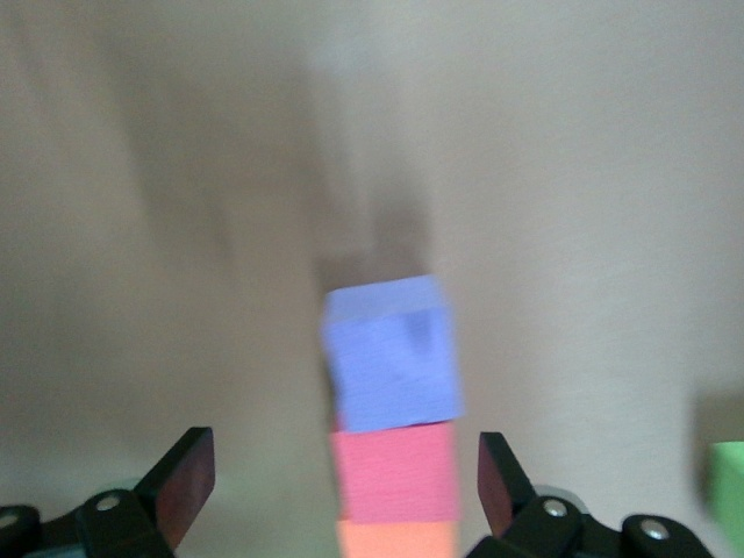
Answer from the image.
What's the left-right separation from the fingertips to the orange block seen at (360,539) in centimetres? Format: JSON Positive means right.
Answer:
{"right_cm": 0.2}
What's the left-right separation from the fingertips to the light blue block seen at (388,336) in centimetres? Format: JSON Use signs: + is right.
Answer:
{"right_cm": 1.6}
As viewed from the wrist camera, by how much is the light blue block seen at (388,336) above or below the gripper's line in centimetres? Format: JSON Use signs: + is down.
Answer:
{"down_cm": -3.4}
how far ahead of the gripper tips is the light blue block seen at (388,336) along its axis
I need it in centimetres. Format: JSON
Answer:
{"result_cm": 4.8}
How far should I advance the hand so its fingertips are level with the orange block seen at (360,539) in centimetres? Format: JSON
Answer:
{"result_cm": 7.3}
